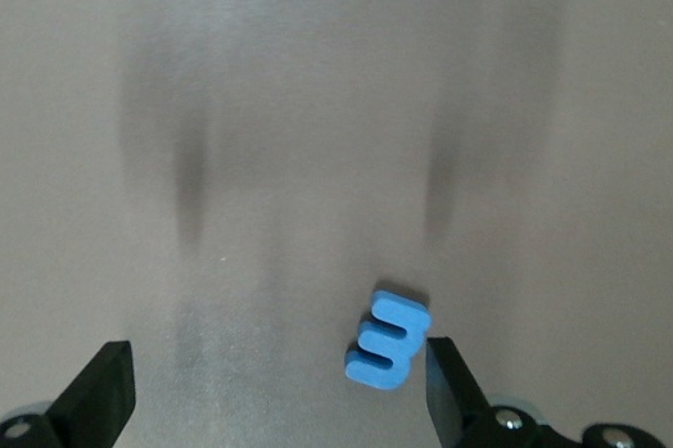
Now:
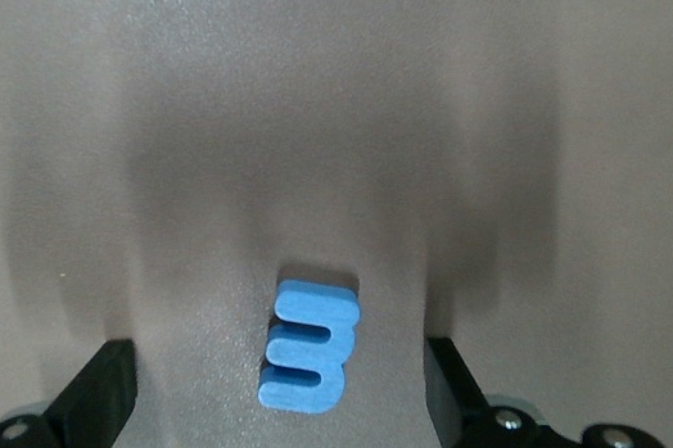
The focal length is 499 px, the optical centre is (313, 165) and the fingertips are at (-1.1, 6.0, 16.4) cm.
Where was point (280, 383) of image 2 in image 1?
[363, 363]
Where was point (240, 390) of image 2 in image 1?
[333, 363]
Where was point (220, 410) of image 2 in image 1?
[313, 375]
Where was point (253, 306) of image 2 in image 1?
[352, 304]
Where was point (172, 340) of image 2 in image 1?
[287, 319]
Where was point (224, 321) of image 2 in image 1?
[329, 312]
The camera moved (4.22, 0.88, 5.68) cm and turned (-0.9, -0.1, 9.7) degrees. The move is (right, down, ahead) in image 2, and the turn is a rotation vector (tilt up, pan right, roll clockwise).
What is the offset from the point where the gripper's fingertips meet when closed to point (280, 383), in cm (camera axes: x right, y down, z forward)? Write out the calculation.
Match in image 1: (363, 363)
Lens distortion: small
Without the rotation = (363, 363) rotated by (0.9, 0.1, -9.7) degrees = (395, 343)
Shift in x = 395 - 280 = 115 px
Pixels from centre = 395 - 313 = 82 px
Depth = (focal length * move right - pixels from centre * move ahead) / shift = (499 * 4.22 - 82 * 5.68) / 115 = (2105.78 - 465.76) / 115 = 1640.02 / 115 = 14.3 cm
Right of the camera = (x - centre x) * depth / focal length = (280 - 313) * 14.3 / 499 = -0.9 cm
Down from the camera = (y - centre y) * depth / focal length = (383 - 165) * 14.3 / 499 = 6.2 cm
From the fingertips = (right, down, depth) - fingertips = (-0.9, 6.2, 14.3) - (-1.1, 6.0, 16.4) = (0.2, 0.2, -2.1) cm
Between the fingers? yes
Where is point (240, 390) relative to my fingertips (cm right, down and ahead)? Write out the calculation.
Match in image 1: (333, 363)
Lens distortion: small
Without the rotation = (333, 363) rotated by (0.9, 0.1, -9.7) degrees = (366, 348)
Shift in x = 366 - 240 = 126 px
Pixels from centre = 366 - 313 = 53 px
Depth = (focal length * move right - pixels from centre * move ahead) / shift = (499 * 4.22 - 53 * 5.68) / 126 = (2105.78 - 301.04) / 126 = 1804.74 / 126 = 14.3 cm
Right of the camera = (x - centre x) * depth / focal length = (240 - 313) * 14.3 / 499 = -2.1 cm
Down from the camera = (y - centre y) * depth / focal length = (390 - 165) * 14.3 / 499 = 6.4 cm
From the fingertips = (right, down, depth) - fingertips = (-2.1, 6.4, 14.3) - (-1.1, 6.0, 16.4) = (-1.0, 0.4, -2.1) cm
Between the fingers? yes
